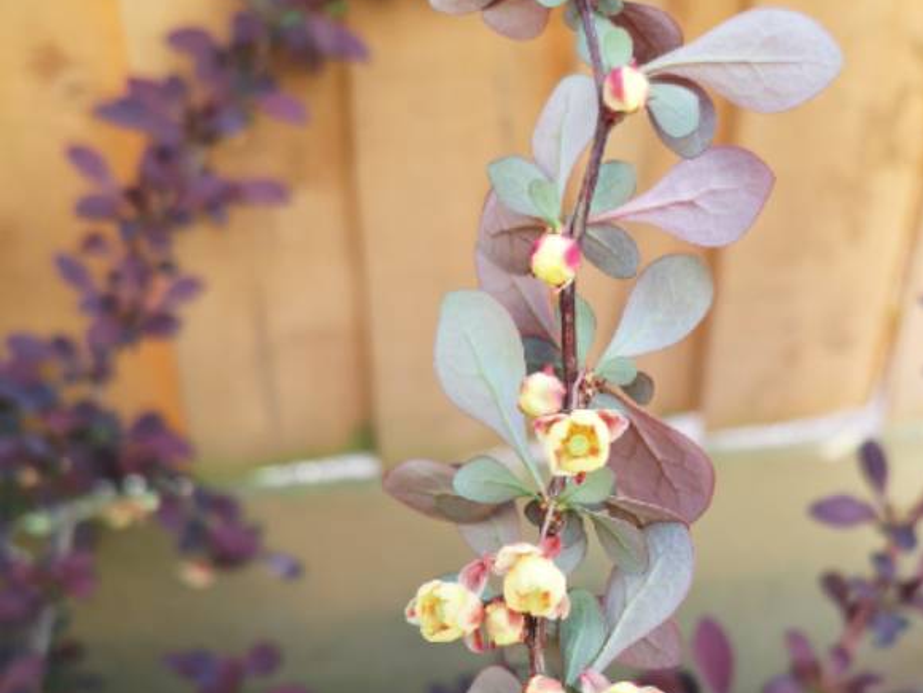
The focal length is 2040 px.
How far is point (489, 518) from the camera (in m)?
0.266
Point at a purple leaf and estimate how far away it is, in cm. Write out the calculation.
Location: (758, 59)
Opposite edges: (645, 66), (841, 56)
Span in the image = √((841 - 645)² + (66 - 56)²) = 196 px
True span ≈ 2.4 cm
Depth = focal length × true span / span in the image = 2040 × 2.4 / 196 = 25.0 cm
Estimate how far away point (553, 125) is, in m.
0.258
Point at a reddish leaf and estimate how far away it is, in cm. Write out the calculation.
Location: (704, 198)
Opposite edges: (594, 220), (774, 179)
Span in the image = √((774 - 594)² + (220 - 179)²) = 185 px
True span ≈ 2.3 cm
Depth = focal length × true span / span in the image = 2040 × 2.3 / 185 = 25.4 cm
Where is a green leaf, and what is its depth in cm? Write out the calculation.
Location: (482, 365)
Opposite edges: (457, 292), (527, 469)
Span in the image = √((527 - 457)² + (469 - 292)²) = 190 px
True span ≈ 2.3 cm
Depth = focal length × true span / span in the image = 2040 × 2.3 / 190 = 24.7 cm
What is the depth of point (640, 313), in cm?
25.4
